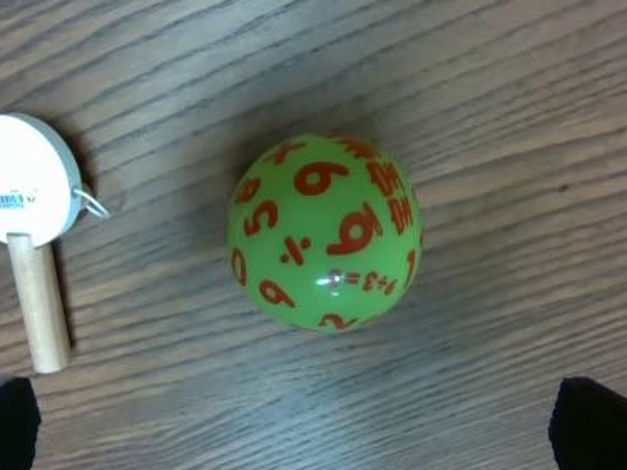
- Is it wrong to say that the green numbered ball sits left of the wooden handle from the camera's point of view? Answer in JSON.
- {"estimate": "yes"}
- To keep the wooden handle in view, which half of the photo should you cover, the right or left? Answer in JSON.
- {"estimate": "right"}
